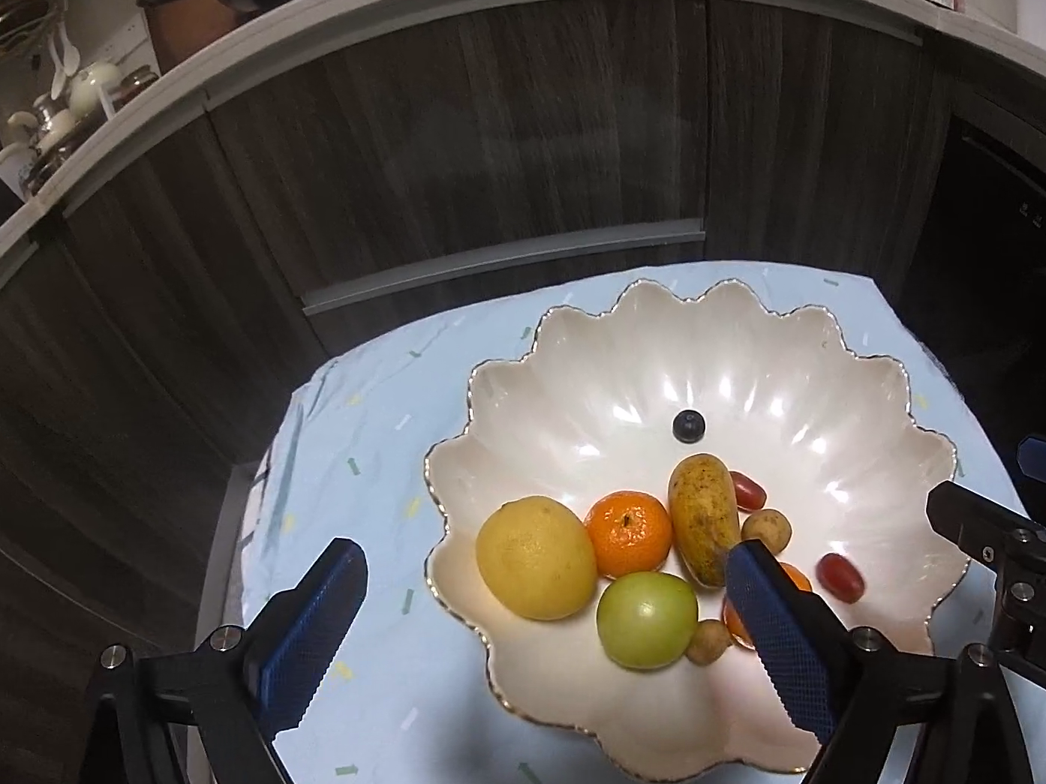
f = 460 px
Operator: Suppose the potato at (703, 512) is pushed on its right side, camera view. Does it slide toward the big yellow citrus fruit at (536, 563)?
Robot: yes
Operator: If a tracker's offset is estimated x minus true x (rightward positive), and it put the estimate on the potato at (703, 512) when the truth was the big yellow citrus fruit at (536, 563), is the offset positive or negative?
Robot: positive
